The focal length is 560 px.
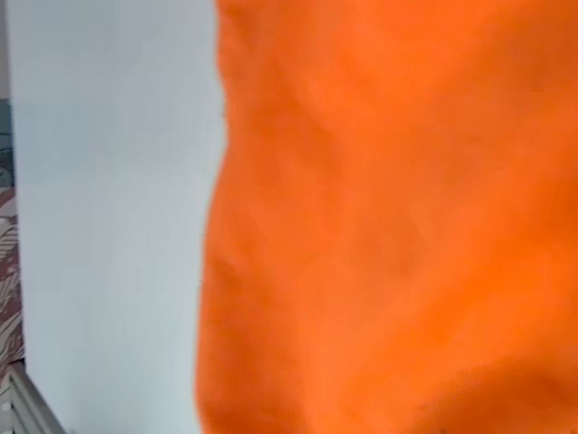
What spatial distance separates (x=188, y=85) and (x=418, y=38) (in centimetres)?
19.6

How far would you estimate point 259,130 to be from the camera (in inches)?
7.96

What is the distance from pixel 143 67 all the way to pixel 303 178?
20.6 cm

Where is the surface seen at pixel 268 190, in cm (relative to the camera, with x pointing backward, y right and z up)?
(-20.3, -0.5, 0.9)

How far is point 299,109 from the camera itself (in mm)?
184

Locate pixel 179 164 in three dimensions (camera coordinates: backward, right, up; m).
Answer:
(-0.336, -0.052, 0.028)

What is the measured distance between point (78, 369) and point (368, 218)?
1.414ft

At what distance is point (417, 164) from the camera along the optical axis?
14.5cm

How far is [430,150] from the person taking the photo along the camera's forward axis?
0.457 feet

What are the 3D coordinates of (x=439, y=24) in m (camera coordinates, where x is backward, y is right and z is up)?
(-0.130, 0.035, 0.043)

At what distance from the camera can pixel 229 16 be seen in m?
0.213

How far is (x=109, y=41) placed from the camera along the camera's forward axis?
1.333 ft

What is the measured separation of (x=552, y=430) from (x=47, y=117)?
49.9cm

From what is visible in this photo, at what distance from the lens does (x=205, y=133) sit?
30.4 cm

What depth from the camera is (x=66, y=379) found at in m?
0.582

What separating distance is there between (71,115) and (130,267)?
138mm

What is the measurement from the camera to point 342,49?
16.1 cm

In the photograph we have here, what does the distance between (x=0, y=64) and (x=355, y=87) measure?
2.007 ft

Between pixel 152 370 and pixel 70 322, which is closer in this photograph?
pixel 152 370
